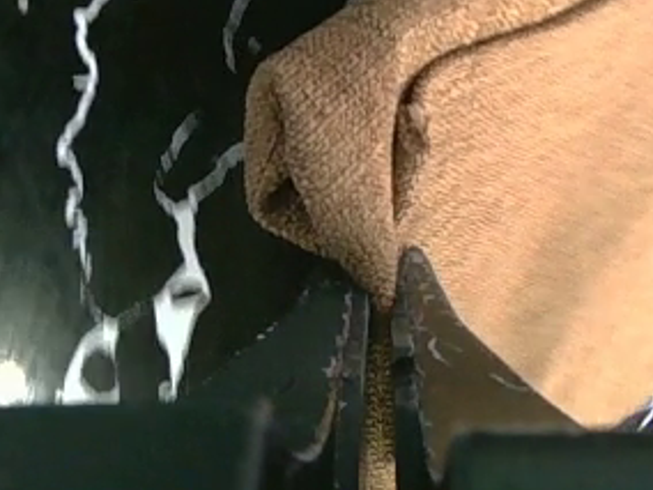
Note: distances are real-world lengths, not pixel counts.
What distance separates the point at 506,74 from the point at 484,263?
0.054 meters

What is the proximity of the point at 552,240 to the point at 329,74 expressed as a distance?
0.108 m

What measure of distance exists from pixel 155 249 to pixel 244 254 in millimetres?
20

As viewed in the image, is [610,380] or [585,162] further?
[610,380]

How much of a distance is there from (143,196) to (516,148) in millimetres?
74

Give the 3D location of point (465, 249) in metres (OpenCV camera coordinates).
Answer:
(0.029, 0.001, 0.186)

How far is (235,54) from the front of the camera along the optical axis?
0.137m

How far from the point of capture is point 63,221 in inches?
5.39

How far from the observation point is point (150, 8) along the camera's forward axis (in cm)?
12.4

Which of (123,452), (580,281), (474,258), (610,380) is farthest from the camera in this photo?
(610,380)

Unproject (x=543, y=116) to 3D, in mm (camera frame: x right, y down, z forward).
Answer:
(43, -26, 174)

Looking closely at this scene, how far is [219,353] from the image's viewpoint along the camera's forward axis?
0.180 m

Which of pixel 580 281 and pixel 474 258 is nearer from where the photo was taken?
pixel 474 258

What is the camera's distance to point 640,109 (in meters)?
0.203

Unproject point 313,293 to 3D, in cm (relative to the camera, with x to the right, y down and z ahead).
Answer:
(-0.1, 0.6, 11.9)

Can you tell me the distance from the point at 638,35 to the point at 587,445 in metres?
0.161

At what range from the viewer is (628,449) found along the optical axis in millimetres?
33

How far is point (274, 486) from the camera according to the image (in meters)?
0.043

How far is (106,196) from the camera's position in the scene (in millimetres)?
139

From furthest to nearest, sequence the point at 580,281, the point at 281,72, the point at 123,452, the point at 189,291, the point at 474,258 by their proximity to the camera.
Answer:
the point at 580,281 → the point at 474,258 → the point at 189,291 → the point at 281,72 → the point at 123,452

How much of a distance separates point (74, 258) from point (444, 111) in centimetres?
6.4

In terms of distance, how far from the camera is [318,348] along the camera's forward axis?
0.098 metres
